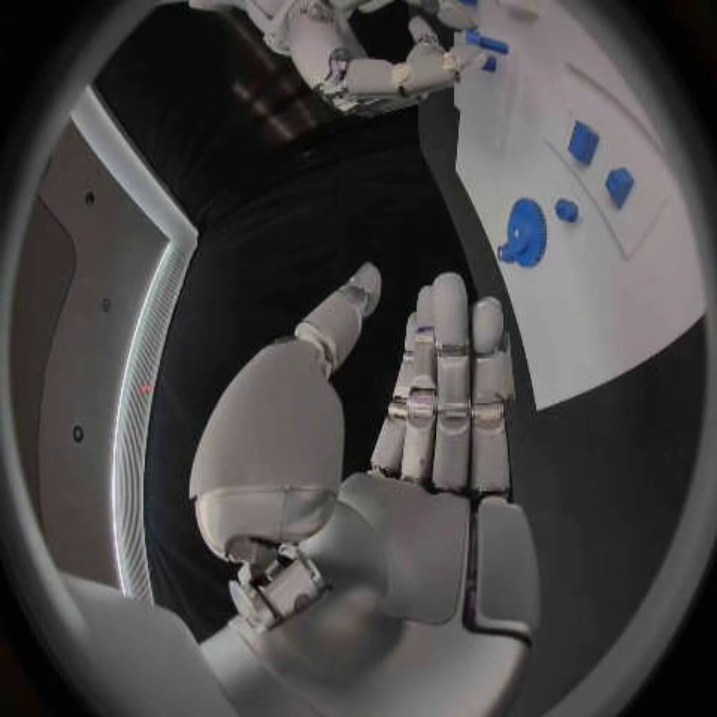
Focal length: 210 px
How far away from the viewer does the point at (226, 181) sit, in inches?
42.5
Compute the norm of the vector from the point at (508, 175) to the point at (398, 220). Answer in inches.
29.0
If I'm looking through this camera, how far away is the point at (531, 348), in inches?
7.7
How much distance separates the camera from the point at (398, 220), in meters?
0.826
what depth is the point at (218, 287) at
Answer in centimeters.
108.9
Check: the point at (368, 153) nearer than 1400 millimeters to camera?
yes
